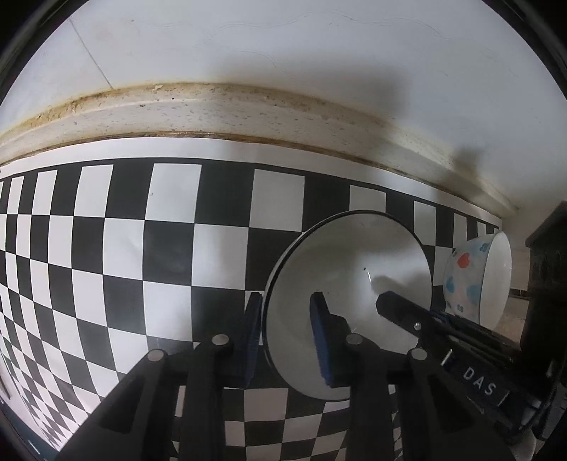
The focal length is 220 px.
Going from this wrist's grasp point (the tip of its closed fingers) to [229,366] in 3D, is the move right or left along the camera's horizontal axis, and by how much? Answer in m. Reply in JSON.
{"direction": "left", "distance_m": 0.019}

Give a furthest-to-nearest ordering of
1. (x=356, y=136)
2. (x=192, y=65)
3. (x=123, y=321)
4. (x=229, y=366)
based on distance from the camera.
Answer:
1. (x=356, y=136)
2. (x=123, y=321)
3. (x=192, y=65)
4. (x=229, y=366)

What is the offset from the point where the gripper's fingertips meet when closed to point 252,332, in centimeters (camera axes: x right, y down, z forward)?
(-1.3, 0.3, -4.7)

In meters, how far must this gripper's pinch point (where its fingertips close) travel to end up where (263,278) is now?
0.032

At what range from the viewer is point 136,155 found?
133 mm

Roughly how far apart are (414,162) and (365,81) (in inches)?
4.13

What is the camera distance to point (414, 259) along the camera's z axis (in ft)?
0.436

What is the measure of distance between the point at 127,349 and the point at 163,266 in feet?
0.279

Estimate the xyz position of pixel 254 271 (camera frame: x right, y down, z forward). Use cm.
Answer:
(-2.1, 2.1, 15.7)

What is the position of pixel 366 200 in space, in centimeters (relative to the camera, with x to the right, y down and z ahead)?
(7.3, -3.6, 17.9)

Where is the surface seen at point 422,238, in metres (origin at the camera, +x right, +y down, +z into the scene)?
(0.148, -0.003, 0.197)

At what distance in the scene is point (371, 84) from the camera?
11.4 cm

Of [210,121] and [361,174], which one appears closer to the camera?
[210,121]

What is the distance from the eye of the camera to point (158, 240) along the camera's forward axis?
0.140 m

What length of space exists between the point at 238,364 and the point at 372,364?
1.83 inches

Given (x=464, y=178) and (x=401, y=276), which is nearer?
(x=401, y=276)

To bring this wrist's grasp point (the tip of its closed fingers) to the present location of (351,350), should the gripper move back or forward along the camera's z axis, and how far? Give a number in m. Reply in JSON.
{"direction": "back", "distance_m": 0.061}

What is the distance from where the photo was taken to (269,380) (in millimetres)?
159

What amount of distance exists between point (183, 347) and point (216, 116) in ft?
0.599

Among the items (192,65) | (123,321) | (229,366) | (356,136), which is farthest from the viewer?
(356,136)

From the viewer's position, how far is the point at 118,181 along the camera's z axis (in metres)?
0.130

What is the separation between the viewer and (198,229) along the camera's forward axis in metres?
0.147

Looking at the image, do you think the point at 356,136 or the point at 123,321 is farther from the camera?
the point at 356,136

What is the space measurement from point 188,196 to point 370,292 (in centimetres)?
15.3

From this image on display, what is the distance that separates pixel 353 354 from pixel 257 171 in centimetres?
13.7

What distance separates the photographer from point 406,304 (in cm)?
12.6

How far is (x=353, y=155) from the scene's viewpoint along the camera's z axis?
18.0cm
